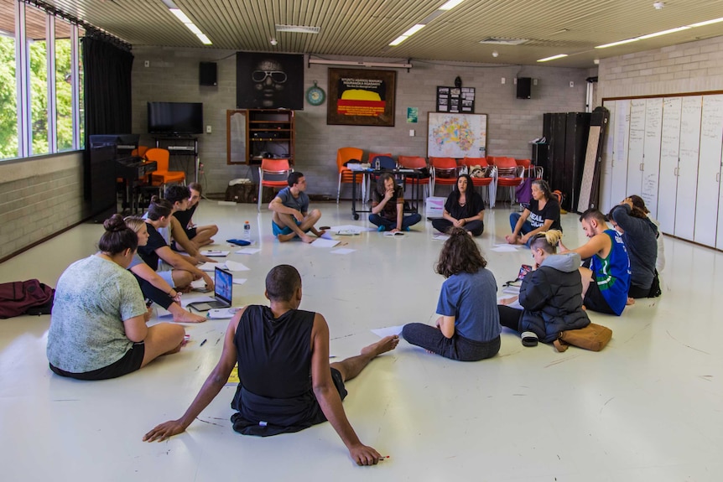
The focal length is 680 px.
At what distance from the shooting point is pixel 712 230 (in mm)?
9148

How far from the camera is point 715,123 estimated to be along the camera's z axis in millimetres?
9055

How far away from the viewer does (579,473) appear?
2992 millimetres

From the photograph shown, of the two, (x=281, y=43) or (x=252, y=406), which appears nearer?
(x=252, y=406)

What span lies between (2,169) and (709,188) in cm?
869

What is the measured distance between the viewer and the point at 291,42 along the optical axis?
39.1 feet

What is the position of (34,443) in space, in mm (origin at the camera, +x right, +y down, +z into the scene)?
(-1516, 938, 3176)

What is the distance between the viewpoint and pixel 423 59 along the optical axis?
13.8 meters

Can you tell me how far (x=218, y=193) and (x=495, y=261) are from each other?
24.6 ft

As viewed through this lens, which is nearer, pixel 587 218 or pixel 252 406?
pixel 252 406

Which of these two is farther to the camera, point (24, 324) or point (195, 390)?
point (24, 324)

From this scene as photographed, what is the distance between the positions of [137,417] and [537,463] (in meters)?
1.96

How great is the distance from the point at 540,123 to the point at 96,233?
9.38 meters

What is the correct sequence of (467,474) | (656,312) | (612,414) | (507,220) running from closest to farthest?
1. (467,474)
2. (612,414)
3. (656,312)
4. (507,220)

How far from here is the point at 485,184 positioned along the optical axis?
1295cm

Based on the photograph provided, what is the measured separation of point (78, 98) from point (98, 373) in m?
7.70

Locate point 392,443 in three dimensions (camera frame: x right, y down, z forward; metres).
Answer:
(0.14, 0.96, 3.24)

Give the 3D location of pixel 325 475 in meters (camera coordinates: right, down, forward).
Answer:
(-0.15, 1.00, 2.92)

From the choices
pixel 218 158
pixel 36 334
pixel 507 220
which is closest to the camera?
pixel 36 334

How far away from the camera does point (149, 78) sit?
514 inches

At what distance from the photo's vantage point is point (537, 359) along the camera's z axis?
4461 millimetres

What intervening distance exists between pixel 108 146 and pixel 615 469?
9028 millimetres

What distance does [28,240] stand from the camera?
26.3ft
